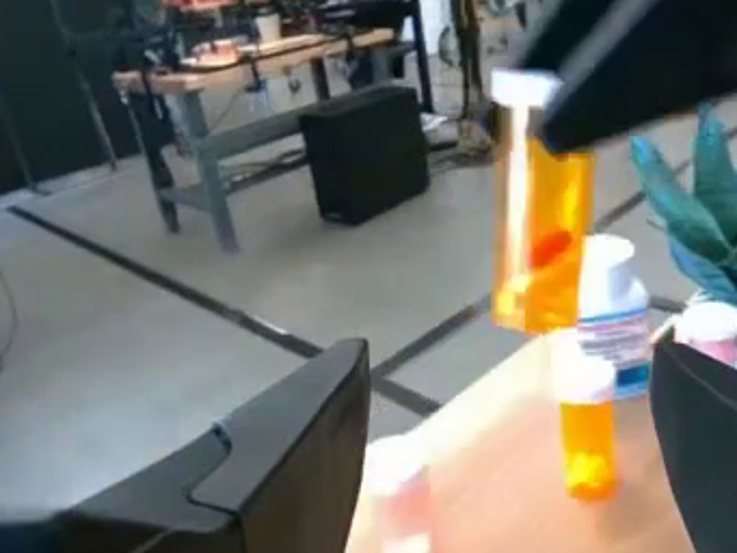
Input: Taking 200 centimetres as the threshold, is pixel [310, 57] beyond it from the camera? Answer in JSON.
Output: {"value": true}
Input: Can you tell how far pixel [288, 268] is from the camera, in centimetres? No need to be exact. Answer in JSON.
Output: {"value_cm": 325}
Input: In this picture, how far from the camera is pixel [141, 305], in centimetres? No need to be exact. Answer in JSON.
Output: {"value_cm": 315}
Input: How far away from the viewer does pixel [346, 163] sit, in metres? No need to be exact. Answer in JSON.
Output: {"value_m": 3.48}
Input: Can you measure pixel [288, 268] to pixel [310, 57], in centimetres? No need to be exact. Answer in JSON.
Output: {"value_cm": 105}
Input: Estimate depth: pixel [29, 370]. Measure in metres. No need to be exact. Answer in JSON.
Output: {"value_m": 2.78}
